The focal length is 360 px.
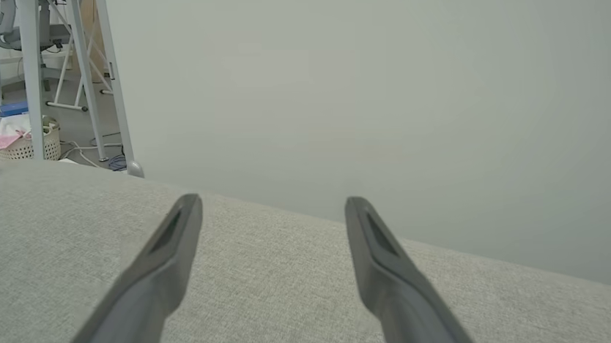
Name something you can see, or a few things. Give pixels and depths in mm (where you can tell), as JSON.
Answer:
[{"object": "pale partition wall", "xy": [415, 57], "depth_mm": 475}, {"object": "wicker basket", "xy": [24, 137]}]

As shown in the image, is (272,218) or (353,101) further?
(353,101)

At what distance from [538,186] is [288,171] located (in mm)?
345

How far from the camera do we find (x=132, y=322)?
0.216ft

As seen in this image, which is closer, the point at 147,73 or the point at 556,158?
the point at 556,158

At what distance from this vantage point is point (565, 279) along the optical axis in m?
0.304

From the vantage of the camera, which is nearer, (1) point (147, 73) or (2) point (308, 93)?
(2) point (308, 93)

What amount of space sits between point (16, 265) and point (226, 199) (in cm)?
20.0

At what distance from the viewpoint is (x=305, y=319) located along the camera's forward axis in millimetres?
218

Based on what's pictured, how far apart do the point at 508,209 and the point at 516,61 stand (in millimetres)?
191

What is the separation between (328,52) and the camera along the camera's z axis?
0.511 m

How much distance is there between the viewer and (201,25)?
56.8cm

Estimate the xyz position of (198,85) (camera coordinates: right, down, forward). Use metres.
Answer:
(-0.188, -0.151, 0.614)

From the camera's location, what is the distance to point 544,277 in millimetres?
299

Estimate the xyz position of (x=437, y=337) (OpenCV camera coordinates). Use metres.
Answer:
(0.023, 0.030, 0.067)

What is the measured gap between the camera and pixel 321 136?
1.847 ft

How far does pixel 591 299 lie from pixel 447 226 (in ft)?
0.908

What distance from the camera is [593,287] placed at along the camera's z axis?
29.2 cm
